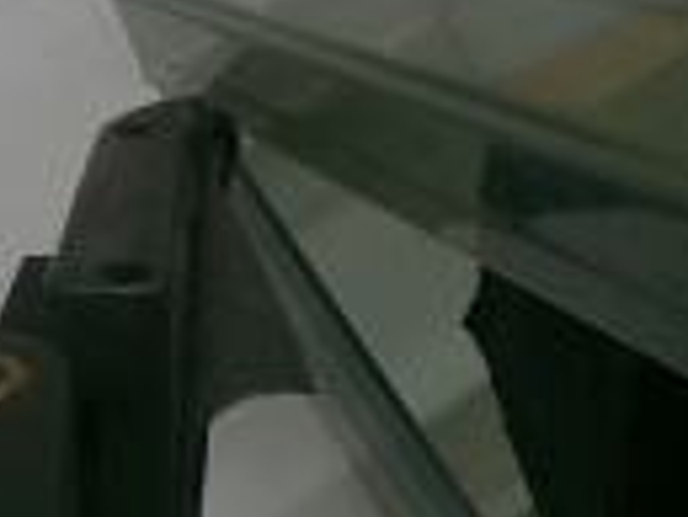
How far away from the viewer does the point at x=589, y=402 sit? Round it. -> 8 centimetres
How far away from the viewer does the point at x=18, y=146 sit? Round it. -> 15 centimetres
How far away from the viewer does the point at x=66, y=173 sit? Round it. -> 15 centimetres
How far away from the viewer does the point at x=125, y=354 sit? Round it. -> 7 centimetres
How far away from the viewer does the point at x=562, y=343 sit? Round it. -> 8 centimetres
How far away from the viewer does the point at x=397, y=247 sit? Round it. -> 14 centimetres
